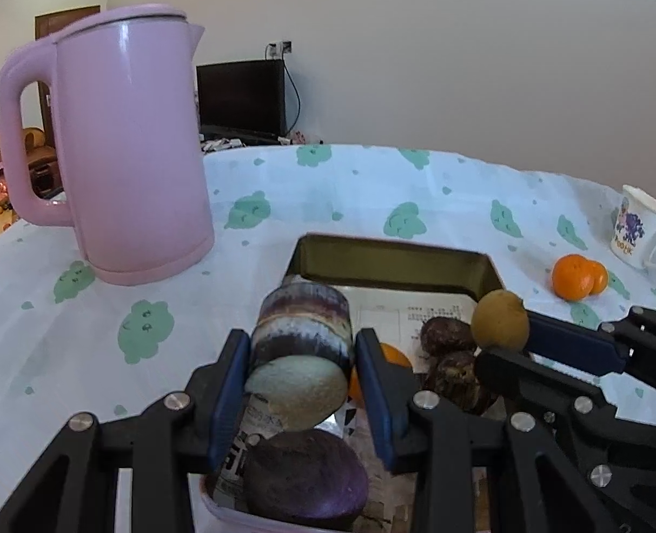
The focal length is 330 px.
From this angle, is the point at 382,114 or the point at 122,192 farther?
the point at 382,114

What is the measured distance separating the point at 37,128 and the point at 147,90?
373.3cm

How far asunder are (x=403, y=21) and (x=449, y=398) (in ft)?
5.048

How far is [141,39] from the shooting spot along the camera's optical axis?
6.64 inches

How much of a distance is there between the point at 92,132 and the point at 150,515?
0.813 ft

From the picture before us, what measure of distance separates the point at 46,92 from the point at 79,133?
13.645 feet

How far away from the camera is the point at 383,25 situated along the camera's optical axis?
47.49 inches

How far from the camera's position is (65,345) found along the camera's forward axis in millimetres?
182

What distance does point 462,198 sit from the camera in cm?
39.3

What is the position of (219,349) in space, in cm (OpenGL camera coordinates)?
(-7.0, -5.5, -20.3)

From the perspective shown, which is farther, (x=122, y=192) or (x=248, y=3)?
(x=248, y=3)

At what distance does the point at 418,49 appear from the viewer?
1.181 m

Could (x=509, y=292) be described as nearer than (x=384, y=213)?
Yes

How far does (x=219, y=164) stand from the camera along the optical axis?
1.224 feet

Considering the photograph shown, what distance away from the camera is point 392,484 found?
0.136m

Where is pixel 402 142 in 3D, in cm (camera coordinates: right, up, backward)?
(35.3, 57.1, -144.6)

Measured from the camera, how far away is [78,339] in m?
0.189
